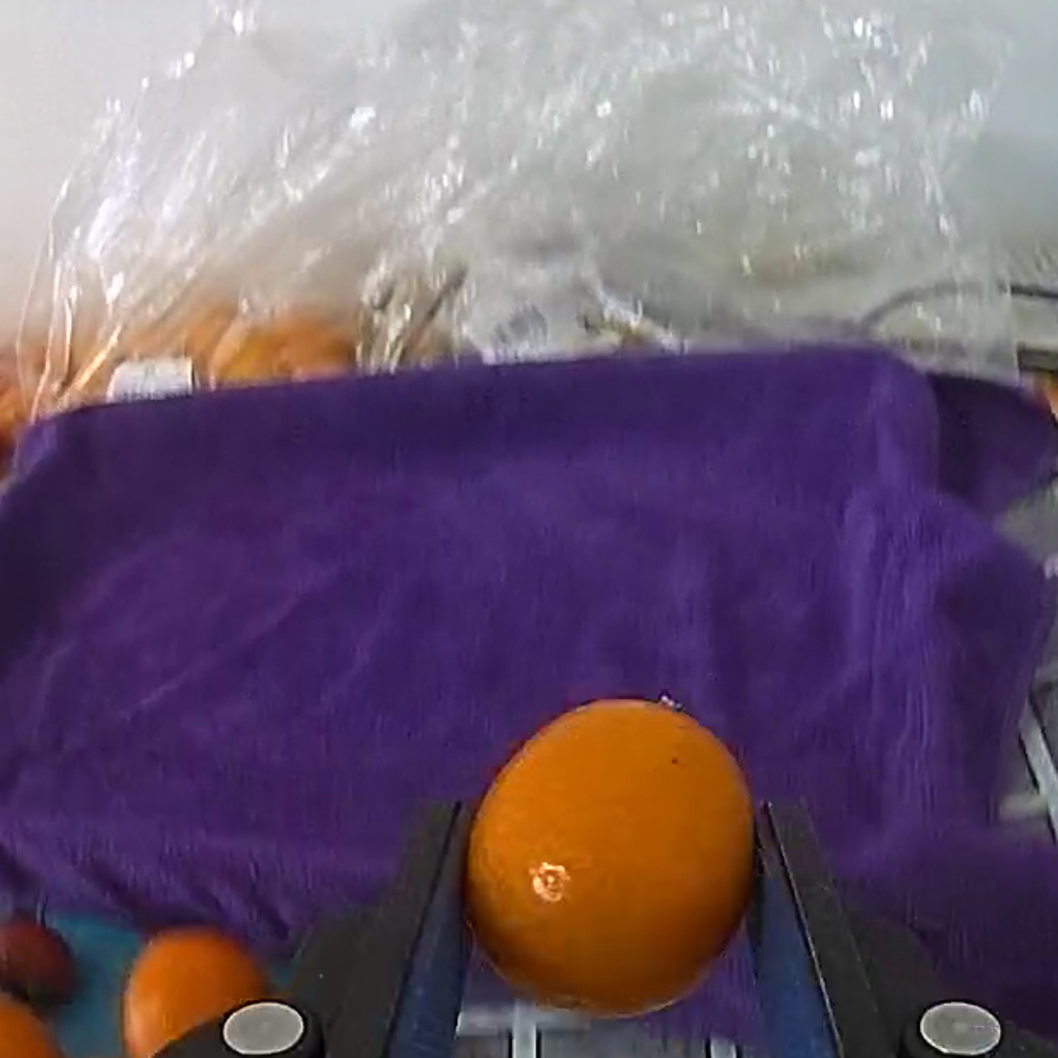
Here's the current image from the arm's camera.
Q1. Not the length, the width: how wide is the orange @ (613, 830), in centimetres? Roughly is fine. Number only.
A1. 3

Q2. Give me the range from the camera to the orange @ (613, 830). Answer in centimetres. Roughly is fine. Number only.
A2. 10

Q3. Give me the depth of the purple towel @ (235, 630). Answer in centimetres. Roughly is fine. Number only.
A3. 32

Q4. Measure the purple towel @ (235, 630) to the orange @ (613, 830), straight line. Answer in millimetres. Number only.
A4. 254

